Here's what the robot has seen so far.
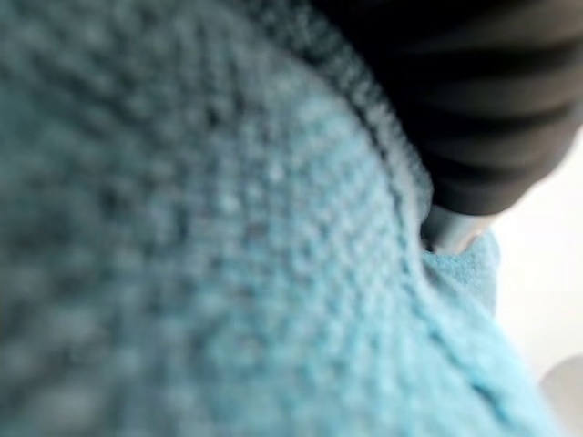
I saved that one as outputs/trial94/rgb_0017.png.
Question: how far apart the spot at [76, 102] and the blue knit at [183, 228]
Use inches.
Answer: 1.0 inches

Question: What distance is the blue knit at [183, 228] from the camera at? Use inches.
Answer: Around 1.8 inches.

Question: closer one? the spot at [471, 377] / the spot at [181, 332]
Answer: Pretty sure it's the spot at [181, 332].

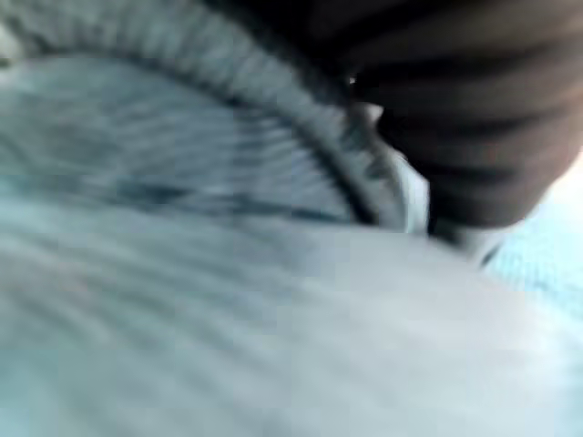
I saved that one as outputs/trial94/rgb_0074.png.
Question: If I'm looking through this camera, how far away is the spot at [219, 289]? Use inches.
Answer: 3.4 inches, roughly.

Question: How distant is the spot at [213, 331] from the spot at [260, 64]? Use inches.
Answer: The distance is about 3.5 inches.

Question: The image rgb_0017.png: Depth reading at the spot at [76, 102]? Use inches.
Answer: 1.7 inches.

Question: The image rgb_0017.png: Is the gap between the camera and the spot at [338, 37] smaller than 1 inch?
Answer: No.

